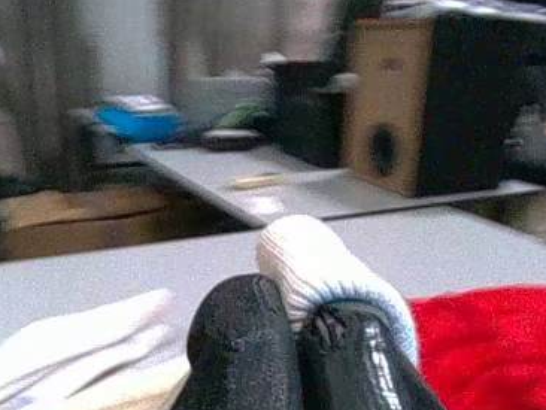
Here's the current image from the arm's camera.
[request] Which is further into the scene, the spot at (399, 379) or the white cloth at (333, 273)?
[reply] The white cloth at (333, 273) is the farther one.
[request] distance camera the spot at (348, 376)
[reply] I'd estimate 0.069 meters.
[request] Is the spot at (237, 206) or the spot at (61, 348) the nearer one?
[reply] The spot at (61, 348) is nearer the lens.
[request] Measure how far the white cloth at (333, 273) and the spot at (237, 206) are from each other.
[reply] Roughly 1.051 meters.
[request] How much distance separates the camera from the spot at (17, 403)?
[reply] 0.469 meters, roughly.
